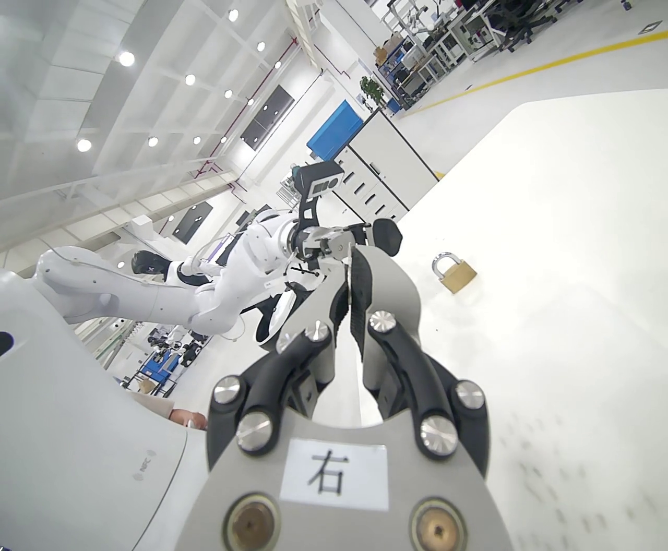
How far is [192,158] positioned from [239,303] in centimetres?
689.9

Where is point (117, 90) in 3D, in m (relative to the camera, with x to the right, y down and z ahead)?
(-3.074, -2.335, 3.072)

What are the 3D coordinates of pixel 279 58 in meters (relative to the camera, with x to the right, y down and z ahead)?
(-1.468, -4.801, 5.661)

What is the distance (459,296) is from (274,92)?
7.096 metres

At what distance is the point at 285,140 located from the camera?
19.533 ft

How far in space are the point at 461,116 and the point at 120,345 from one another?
7053mm

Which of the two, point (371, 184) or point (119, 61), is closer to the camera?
point (371, 184)

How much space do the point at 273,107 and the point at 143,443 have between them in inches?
276.48

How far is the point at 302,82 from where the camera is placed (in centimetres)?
585.9

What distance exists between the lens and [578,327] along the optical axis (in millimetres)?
211

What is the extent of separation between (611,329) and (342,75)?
7189 millimetres

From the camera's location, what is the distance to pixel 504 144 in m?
0.496

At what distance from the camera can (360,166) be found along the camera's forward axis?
2.137 metres

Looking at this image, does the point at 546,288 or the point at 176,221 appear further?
the point at 176,221

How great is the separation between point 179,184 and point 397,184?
19.034 ft

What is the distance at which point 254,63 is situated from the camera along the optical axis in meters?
5.257

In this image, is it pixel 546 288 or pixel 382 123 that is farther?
pixel 382 123

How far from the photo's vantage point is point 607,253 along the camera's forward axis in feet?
0.748

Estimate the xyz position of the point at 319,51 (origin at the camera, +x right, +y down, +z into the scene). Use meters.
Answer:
(-0.529, -4.941, 5.662)

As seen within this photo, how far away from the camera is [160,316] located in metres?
0.495

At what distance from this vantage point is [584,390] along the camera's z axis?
0.181 metres

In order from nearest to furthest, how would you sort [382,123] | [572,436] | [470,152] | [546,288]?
[572,436]
[546,288]
[470,152]
[382,123]

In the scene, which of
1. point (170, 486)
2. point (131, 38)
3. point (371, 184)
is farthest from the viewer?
point (131, 38)
